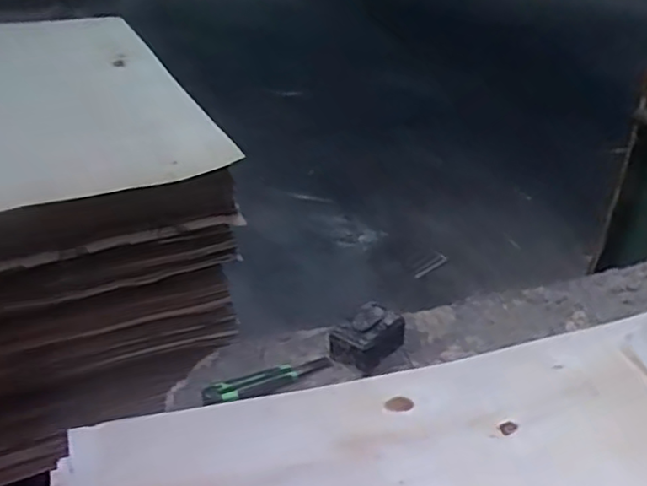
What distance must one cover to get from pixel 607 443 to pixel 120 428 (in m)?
0.562

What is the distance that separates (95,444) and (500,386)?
497 millimetres

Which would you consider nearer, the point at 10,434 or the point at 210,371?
the point at 210,371

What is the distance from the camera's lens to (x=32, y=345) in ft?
4.242

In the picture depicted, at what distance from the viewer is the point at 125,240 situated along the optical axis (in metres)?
1.283

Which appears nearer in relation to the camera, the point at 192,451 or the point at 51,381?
the point at 192,451

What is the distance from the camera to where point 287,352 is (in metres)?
1.047

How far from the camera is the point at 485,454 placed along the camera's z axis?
77.9 centimetres

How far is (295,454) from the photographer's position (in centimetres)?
75.9

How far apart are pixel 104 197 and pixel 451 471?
0.769 m

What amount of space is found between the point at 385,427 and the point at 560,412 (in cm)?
21.8

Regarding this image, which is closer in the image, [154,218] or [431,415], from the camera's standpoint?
[431,415]

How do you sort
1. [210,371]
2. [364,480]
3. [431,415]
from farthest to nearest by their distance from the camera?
[210,371] → [431,415] → [364,480]

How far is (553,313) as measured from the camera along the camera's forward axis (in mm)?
1151

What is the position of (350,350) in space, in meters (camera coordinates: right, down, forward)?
(0.039, 0.158, 0.985)

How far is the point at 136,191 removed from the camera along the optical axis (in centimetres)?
122.5

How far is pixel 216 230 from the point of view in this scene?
1.370 m

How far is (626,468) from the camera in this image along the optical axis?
0.754 meters

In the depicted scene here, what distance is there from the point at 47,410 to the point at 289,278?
88.6 cm

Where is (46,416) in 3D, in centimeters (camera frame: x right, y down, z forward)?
(-56.3, 35.2, 136.3)

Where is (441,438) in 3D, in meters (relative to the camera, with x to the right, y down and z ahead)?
(0.141, 0.233, 0.800)

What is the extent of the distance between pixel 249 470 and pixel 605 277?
799 millimetres

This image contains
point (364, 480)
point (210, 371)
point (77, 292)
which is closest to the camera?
point (364, 480)
